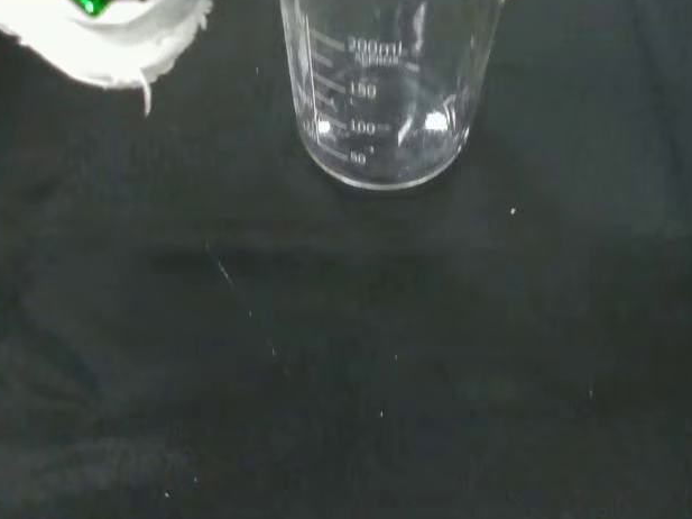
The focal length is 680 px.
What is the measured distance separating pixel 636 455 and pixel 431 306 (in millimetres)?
73

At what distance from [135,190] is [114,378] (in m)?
0.068

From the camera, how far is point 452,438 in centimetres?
20.2

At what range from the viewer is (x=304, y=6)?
178mm

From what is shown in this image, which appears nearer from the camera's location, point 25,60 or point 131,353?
point 131,353

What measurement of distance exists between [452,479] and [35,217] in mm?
162

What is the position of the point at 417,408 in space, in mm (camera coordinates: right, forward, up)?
(22, 206, -45)

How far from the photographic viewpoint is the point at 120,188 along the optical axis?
0.243 metres

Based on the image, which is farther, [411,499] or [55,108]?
[55,108]

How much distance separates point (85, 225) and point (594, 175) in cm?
17.8

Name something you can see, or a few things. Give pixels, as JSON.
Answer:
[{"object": "beaker", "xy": [389, 88]}]

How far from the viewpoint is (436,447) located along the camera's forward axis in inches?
7.92

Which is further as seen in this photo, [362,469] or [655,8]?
[655,8]

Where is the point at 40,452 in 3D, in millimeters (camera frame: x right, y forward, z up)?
(-89, 201, -56)

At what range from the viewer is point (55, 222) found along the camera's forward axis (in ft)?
0.775

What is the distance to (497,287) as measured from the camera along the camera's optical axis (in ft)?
0.736

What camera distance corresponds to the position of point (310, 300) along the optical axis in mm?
223

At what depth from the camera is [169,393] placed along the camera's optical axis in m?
0.209
